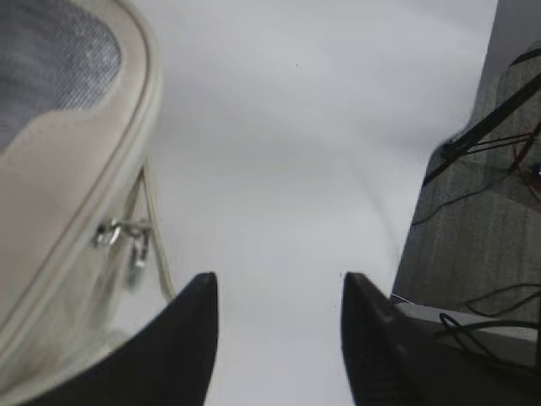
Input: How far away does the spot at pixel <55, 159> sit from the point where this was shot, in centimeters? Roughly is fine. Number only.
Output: 13
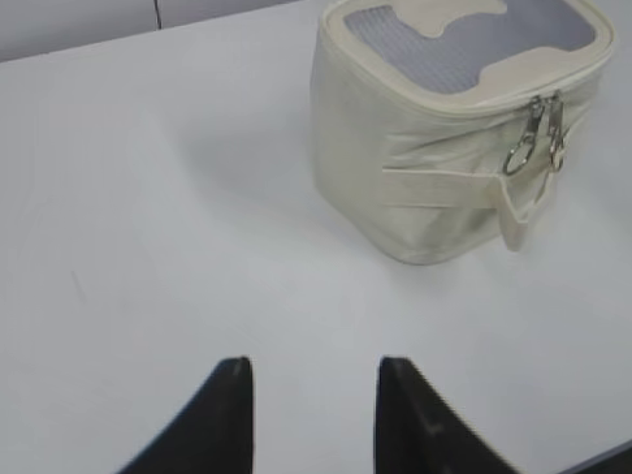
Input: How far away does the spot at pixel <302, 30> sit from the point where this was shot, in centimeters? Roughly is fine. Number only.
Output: 68
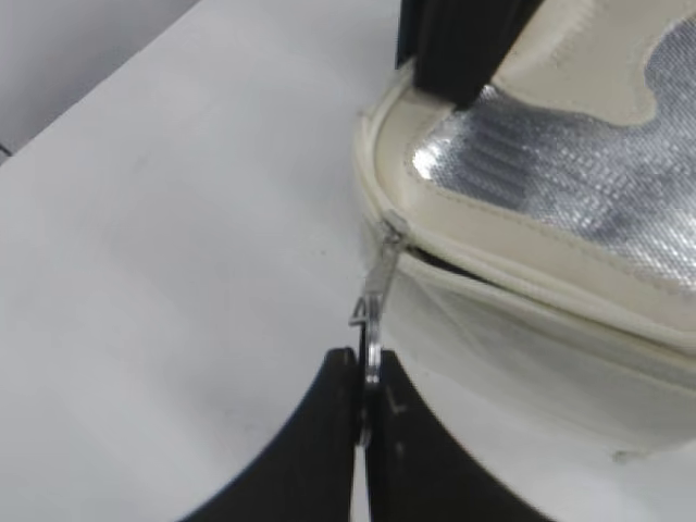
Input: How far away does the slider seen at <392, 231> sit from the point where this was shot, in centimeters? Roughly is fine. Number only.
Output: 14
